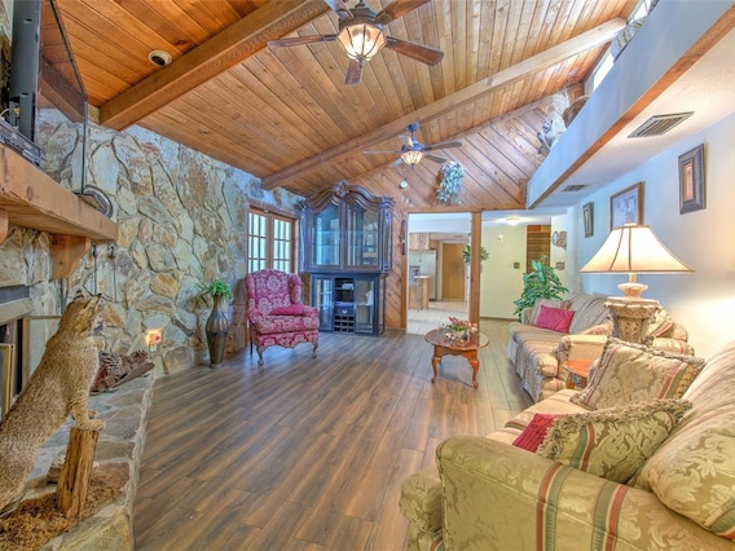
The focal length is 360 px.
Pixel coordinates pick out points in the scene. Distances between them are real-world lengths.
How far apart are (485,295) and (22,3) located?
7.75 m

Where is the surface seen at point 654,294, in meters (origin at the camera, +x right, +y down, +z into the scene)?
(2.46, 0.16, 3.17)

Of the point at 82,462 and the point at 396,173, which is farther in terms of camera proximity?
the point at 396,173

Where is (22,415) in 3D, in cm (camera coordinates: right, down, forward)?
(-116, 47, 117)

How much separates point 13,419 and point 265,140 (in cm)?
355

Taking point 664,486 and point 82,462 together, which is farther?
point 82,462

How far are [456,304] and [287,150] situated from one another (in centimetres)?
769

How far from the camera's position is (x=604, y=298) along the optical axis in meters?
3.74

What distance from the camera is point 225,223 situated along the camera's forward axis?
4390mm

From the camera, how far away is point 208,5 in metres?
2.21

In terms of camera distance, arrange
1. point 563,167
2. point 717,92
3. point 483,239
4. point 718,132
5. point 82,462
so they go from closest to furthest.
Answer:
point 82,462 → point 717,92 → point 718,132 → point 563,167 → point 483,239

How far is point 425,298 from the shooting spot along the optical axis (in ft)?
31.6

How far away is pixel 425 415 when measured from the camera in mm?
2760

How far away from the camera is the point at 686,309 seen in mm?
2663

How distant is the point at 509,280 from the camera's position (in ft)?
25.6

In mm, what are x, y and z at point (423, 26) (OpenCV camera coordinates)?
(473, -2116, 3071)

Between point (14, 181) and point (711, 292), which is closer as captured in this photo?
point (14, 181)

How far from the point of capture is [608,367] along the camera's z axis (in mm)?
1859

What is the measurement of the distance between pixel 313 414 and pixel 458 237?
9.24 m

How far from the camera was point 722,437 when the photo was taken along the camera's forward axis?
749mm

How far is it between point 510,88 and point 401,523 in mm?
5045

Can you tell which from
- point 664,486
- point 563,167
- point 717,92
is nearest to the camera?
point 664,486

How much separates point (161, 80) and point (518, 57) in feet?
11.7
